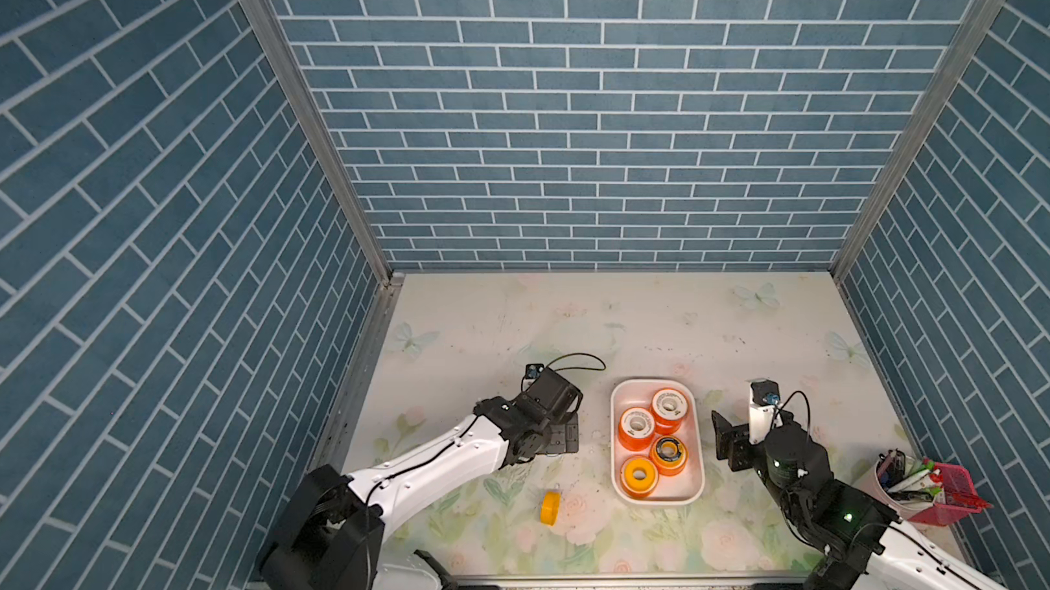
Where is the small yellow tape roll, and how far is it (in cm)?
(549, 510), 81.0 cm
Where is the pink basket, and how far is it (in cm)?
(958, 494), 80.1 cm
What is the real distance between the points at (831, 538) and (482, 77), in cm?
92.0
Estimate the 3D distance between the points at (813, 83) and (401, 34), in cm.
75.7
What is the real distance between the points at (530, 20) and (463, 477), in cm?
74.5
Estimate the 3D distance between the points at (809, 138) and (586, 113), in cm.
46.5
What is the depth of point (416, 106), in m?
0.93
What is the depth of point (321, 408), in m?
0.99
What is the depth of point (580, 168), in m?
1.04
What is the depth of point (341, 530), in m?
0.41
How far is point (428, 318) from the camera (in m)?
1.15
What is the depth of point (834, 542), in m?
0.56
